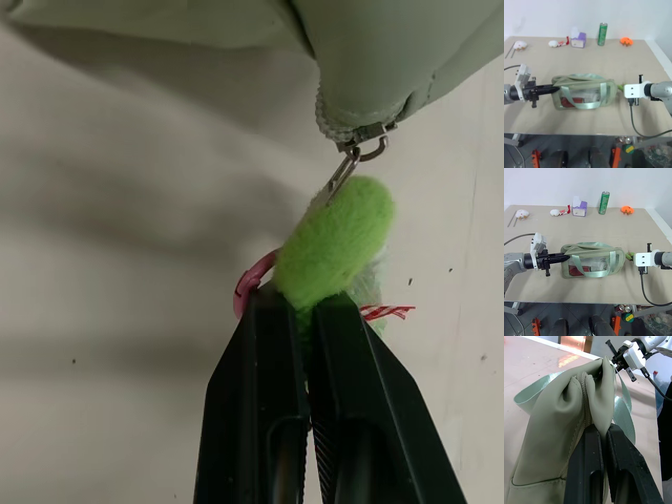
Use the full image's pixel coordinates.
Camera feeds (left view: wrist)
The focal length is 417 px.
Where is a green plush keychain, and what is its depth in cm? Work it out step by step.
Pixel: (337, 245)
Edges: (287, 297), (385, 186)
Apparent size = sqrt((385 - 287)^2 + (297 - 186)^2) = 148 px
Real size ≈ 2.9 cm
Distance = focal length * real size / apparent size = 417 * 2.9 / 148 = 8.2 cm
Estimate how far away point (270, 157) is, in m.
0.142
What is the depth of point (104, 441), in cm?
11.3
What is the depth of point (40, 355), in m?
0.105
